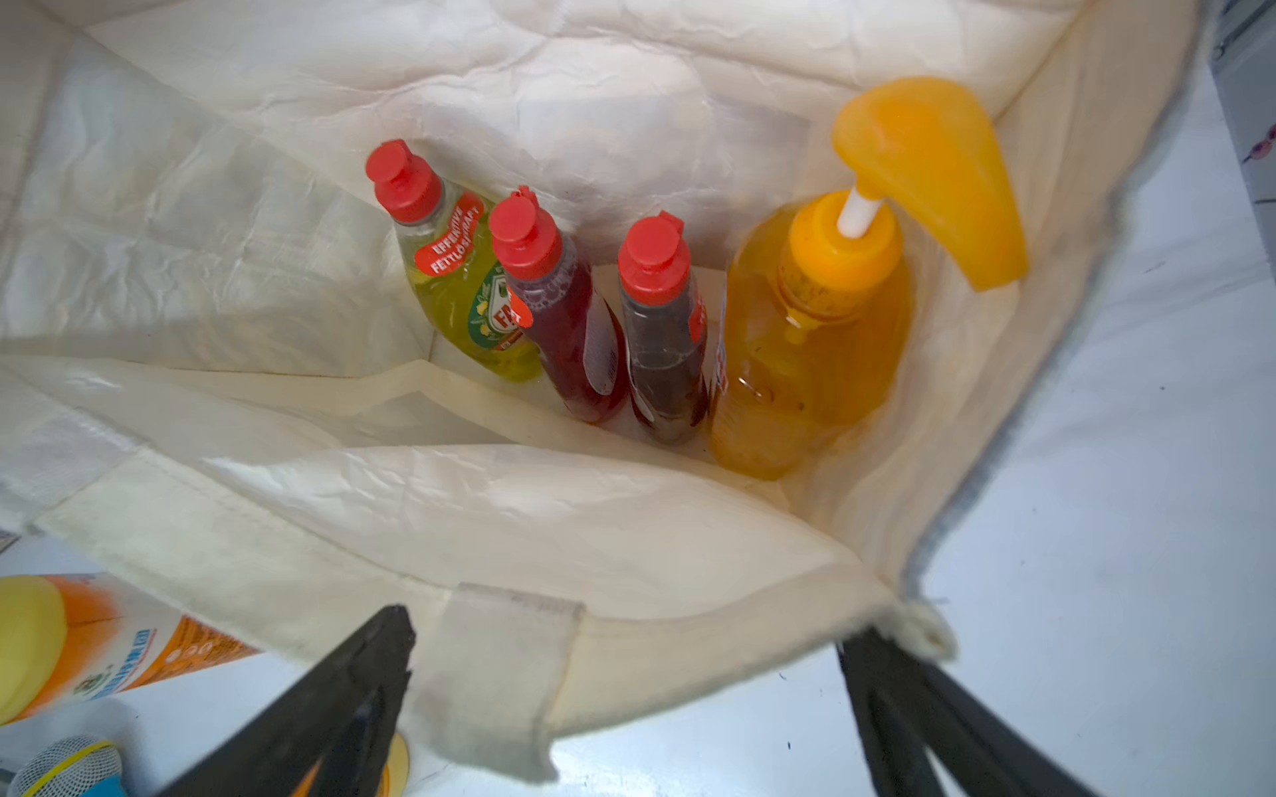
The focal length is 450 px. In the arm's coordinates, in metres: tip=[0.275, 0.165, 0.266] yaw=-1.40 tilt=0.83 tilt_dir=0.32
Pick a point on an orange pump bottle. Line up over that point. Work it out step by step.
Orange pump bottle: pixel (808, 331)
Where the gripper would land: (679, 581)
Offset right in the picture ≈ 0.059 m
Offset up in the picture ≈ 0.090 m
Picture right, in the arm's axes = (cos(yaw), sin(yaw)) = (cos(-1.40), sin(-1.40)) = (0.170, -0.985)
Picture up, in the arm's axes = (-sin(yaw), cos(yaw)) = (0.985, 0.170)
Move = offset right · picture right + offset up · picture up = 0.059 · (0.170, -0.985) + 0.090 · (0.985, 0.170) = (0.099, -0.043) m
New position = tip + move = (0.275, 0.165) + (0.099, -0.043) = (0.374, 0.122) m
Length of the move = √(0.099² + (-0.043)²) = 0.108 m
Lined up before moving (within 0.02 m)? 0.108 ≥ 0.02, so no
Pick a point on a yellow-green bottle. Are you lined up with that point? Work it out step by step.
Yellow-green bottle: pixel (462, 283)
Where the gripper would land: (679, 581)
Offset right in the picture ≈ -0.113 m
Offset up in the picture ≈ 0.152 m
Picture right, in the arm's axes = (cos(yaw), sin(yaw)) = (cos(-1.40), sin(-1.40)) = (0.170, -0.985)
Picture up, in the arm's axes = (-sin(yaw), cos(yaw)) = (0.985, 0.170)
Move = offset right · picture right + offset up · picture up = -0.113 · (0.170, -0.985) + 0.152 · (0.985, 0.170) = (0.131, 0.137) m
New position = tip + move = (0.275, 0.165) + (0.131, 0.137) = (0.406, 0.302) m
Length of the move = √(0.131² + 0.137²) = 0.190 m
Lined up (within 0.02 m)? 0.190 ≥ 0.02, so no
